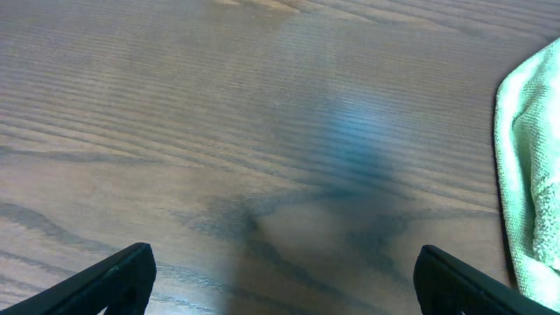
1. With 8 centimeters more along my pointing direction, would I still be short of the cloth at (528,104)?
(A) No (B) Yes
B
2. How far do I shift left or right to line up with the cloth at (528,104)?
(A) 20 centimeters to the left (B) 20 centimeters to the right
B
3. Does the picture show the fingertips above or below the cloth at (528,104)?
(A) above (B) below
B
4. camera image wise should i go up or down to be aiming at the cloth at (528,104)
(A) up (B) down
A
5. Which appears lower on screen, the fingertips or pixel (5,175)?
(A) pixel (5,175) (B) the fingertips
B
